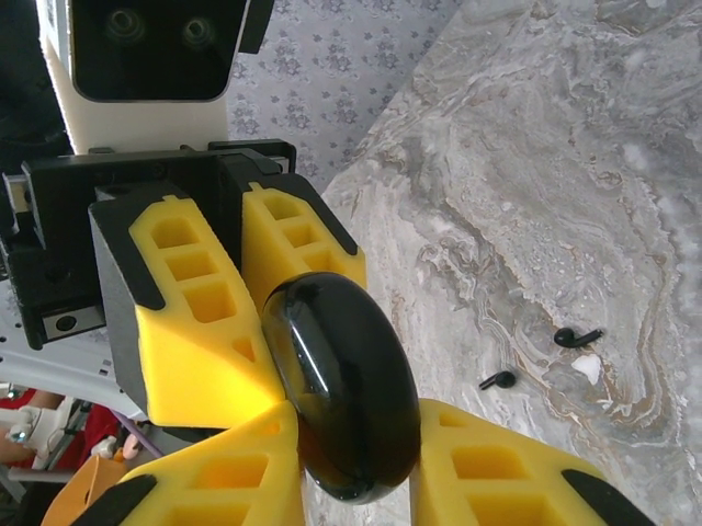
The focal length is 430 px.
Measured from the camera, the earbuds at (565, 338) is 31.6 cm away.
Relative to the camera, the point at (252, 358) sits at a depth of 8.8 cm.
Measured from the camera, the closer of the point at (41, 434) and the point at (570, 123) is the point at (570, 123).
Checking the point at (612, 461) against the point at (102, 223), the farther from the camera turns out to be the point at (612, 461).
